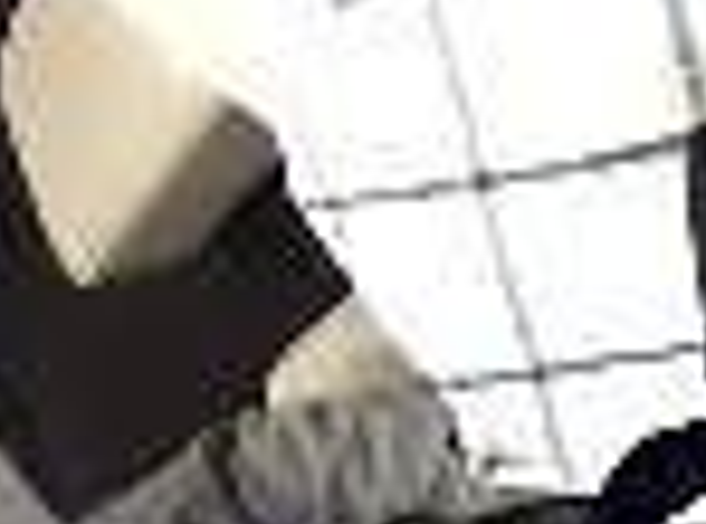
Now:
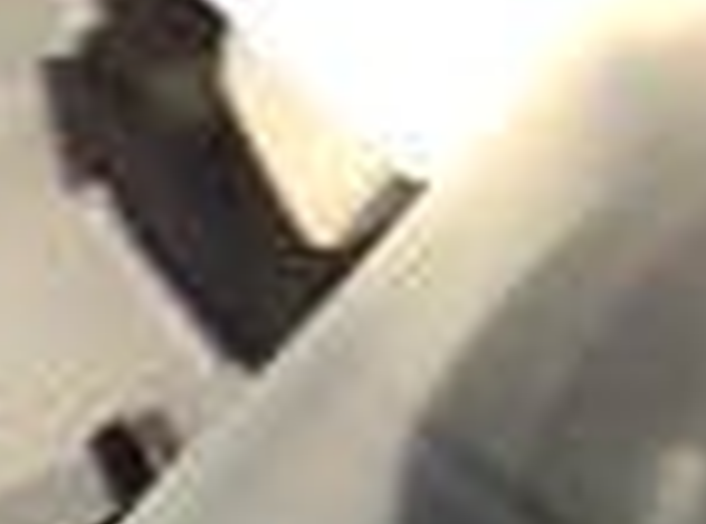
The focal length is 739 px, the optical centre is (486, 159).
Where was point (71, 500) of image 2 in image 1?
out of view
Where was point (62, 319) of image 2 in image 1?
out of view
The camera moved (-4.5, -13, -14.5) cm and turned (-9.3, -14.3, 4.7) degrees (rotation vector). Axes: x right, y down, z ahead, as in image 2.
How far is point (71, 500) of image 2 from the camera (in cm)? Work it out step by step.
In image 1: out of view, so can't triangulate
Estimated depth ≈ 287.5 cm
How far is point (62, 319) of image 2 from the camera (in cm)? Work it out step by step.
In image 1: out of view, so can't triangulate
Estimated depth ≈ 340.8 cm
